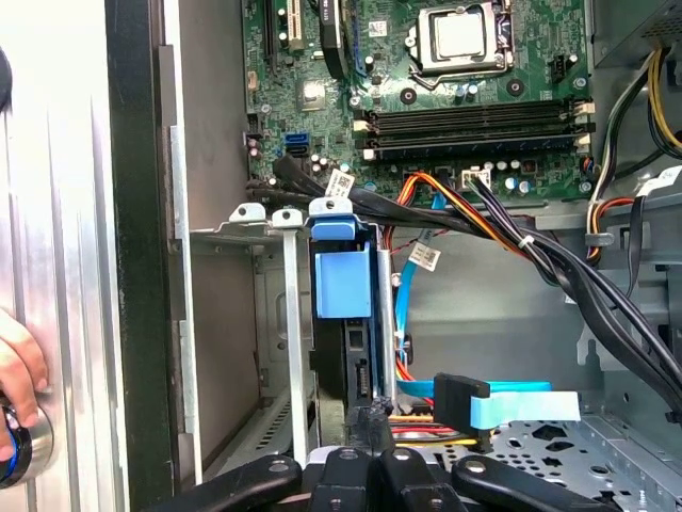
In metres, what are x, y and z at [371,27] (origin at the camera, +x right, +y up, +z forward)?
(0.022, 0.171, 0.306)

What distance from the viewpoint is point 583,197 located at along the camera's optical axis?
11.60 inches

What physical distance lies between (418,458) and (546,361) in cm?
24.1

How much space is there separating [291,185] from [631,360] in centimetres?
20.3

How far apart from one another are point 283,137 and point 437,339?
190mm

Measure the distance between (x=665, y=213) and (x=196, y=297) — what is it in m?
0.25

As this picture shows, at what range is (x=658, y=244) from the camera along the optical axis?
22.7 centimetres

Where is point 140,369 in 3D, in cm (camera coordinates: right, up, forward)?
(-7.6, -4.1, 15.9)

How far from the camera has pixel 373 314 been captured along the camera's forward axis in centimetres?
17.8

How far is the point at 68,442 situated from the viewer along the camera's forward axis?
0.35 m

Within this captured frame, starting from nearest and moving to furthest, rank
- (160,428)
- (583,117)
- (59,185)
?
(160,428), (583,117), (59,185)

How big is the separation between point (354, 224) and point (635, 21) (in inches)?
9.14

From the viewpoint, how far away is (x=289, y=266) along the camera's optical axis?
6.84 inches

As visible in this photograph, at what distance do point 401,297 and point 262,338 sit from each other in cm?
12.4

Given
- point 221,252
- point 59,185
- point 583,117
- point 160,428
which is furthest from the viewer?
point 59,185

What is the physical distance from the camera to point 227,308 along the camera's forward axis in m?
0.27

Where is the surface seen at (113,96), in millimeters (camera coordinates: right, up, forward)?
(-87, 63, 159)

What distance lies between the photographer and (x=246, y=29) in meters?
0.32

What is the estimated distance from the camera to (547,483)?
0.10 meters

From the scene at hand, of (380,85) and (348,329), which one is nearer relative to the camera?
(348,329)

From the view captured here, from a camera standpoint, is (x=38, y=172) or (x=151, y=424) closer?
(x=151, y=424)

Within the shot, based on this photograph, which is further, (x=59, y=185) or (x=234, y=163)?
(x=59, y=185)

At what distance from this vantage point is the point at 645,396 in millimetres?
253
